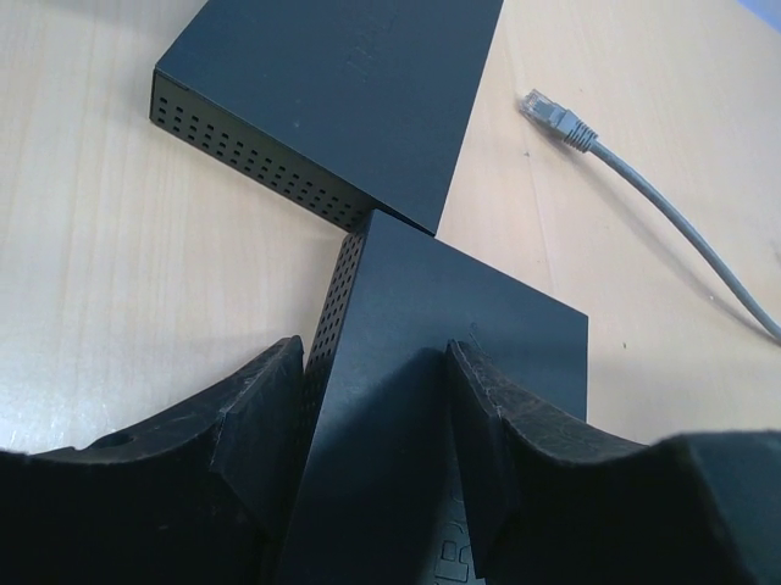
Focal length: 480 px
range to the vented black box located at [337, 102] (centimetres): 15
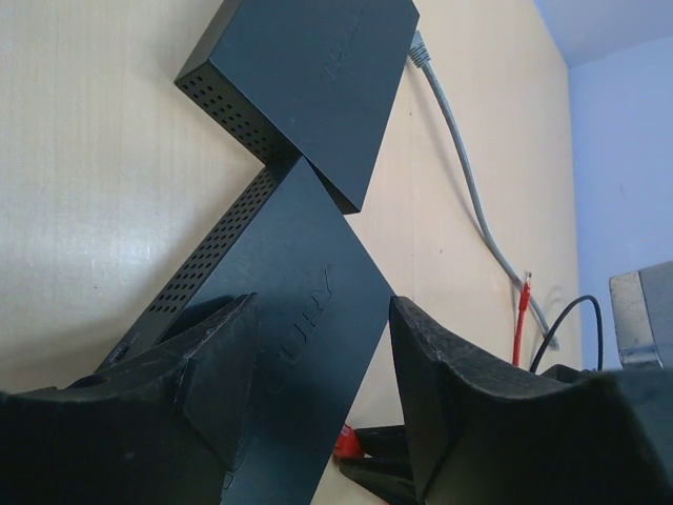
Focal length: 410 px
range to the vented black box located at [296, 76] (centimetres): 18
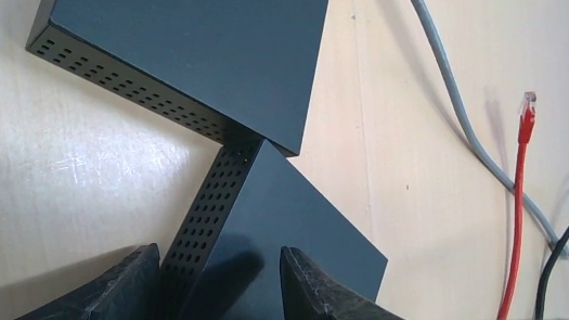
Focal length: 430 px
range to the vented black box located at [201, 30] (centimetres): 14
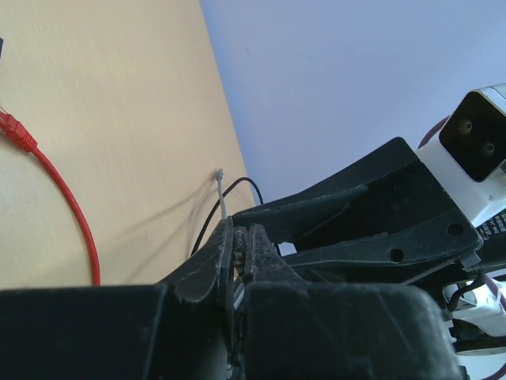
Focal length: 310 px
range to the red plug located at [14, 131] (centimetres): 23
